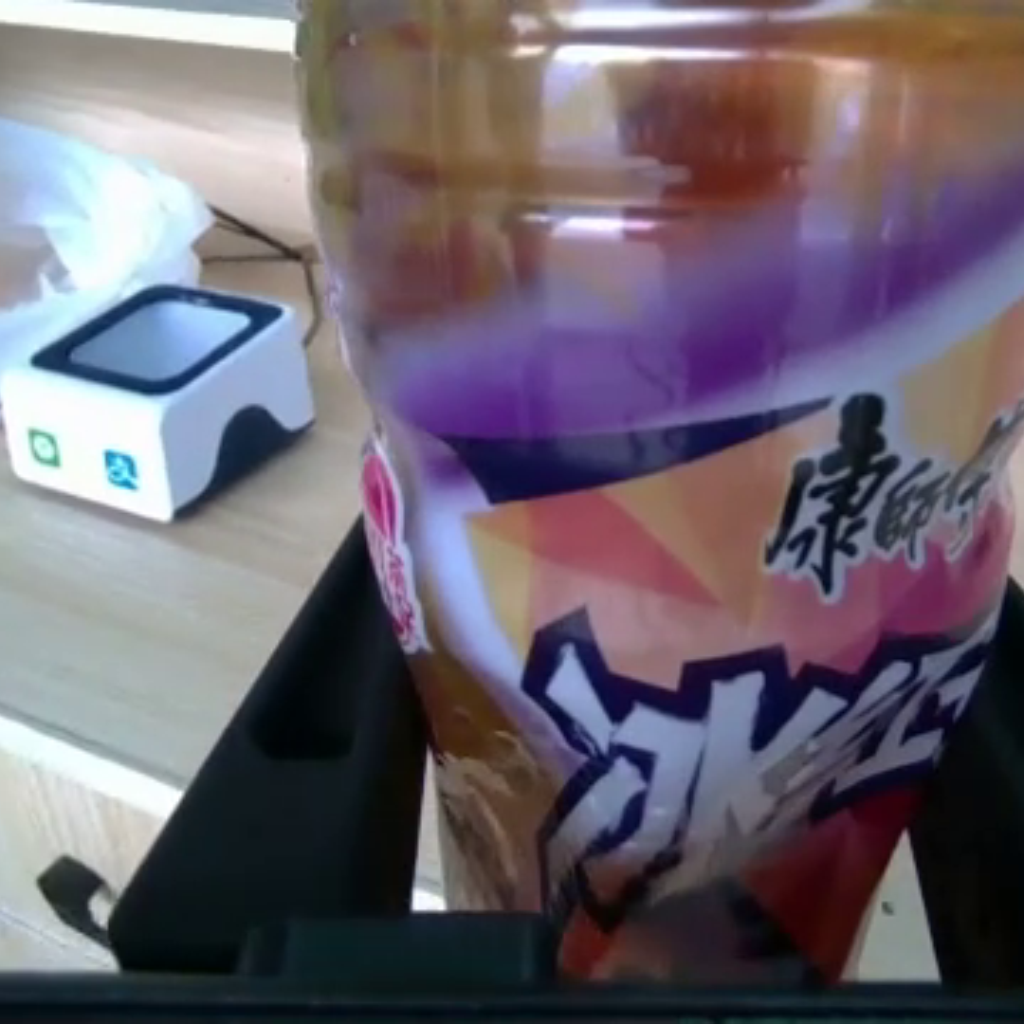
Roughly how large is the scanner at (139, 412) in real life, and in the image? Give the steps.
Actual size ≈ 14.0 cm
Edge pixels: (28, 482), (293, 317)
Size in the image = √((293 - 28)² + (482 - 317)²) = 312 px
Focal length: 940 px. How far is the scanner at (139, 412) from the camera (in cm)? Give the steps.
Distance = focal length × actual size / size in the image = 940 × 14.0 / 312 = 42.2 cm
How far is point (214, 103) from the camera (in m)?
0.771
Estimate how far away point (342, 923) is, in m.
0.062
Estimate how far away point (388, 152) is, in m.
0.063
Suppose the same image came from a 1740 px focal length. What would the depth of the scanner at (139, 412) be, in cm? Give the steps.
Distance = focal length × actual size / size in the image = 1740 × 14.0 / 312 = 78.1 cm
